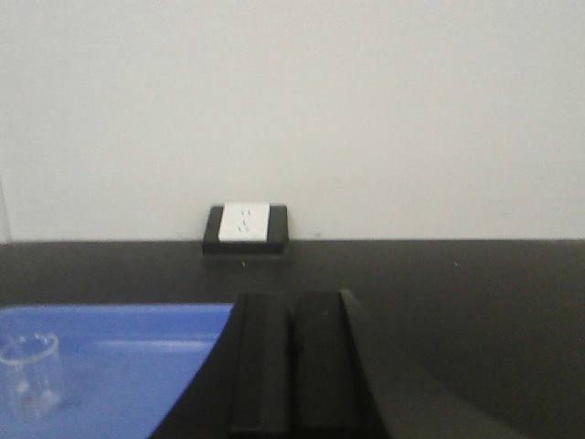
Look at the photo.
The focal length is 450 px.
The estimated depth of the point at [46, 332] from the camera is 534 mm.
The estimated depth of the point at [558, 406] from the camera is 391 mm.
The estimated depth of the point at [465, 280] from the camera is 656 mm.
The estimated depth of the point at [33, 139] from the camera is 875 mm.
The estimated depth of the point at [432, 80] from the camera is 793 mm.
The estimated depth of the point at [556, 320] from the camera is 535 mm.
